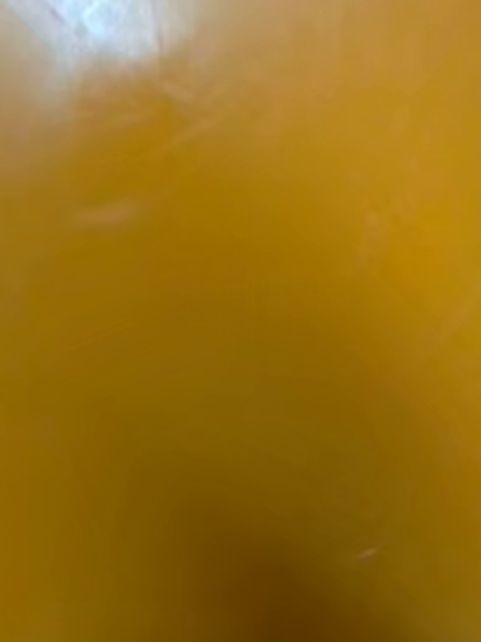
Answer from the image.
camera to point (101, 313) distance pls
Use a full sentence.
Point (101, 313) appears at a camera distance of 9.5 cm.
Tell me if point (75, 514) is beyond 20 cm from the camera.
No
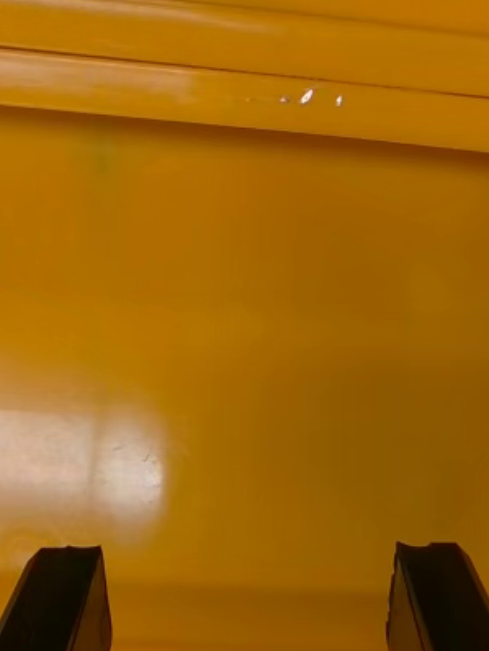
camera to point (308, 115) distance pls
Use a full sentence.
Point (308, 115) appears at a camera distance of 17.6 cm.
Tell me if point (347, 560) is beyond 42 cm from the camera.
No
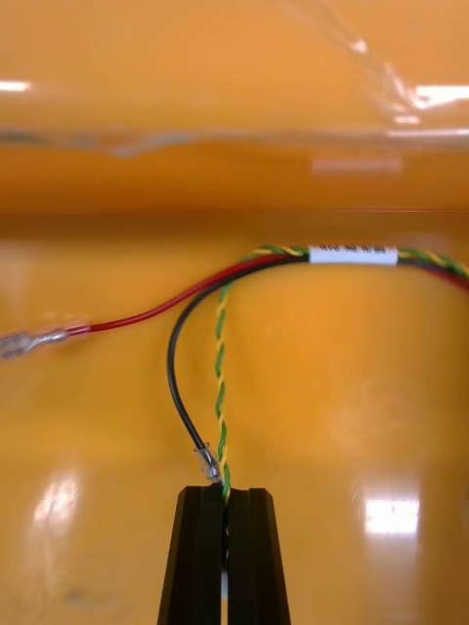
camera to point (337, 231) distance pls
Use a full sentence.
Point (337, 231) appears at a camera distance of 10.7 cm.
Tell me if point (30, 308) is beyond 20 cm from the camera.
No
